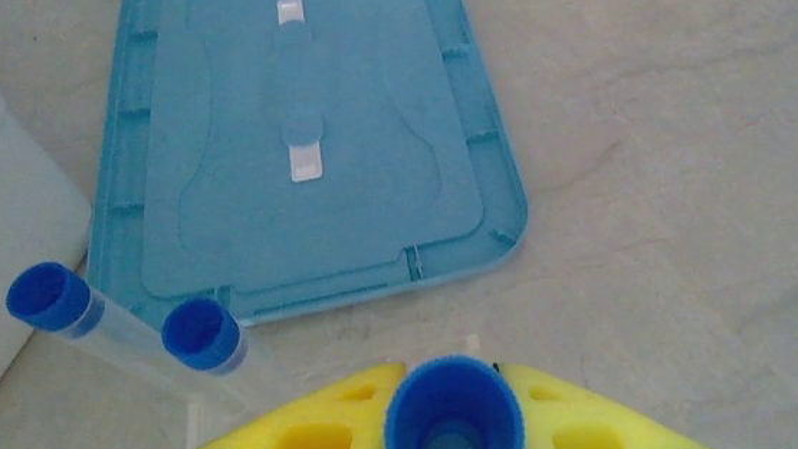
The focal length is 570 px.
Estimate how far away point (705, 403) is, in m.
0.272
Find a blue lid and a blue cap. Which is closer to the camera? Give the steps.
Blue lid: pixel (49, 297), depth ≈ 14.0 cm
Blue cap: pixel (455, 420), depth ≈ 7.5 cm
Depths: 7.5 < 14.0
Closer to the camera: blue cap
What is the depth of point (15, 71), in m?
0.410
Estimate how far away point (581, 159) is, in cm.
34.8
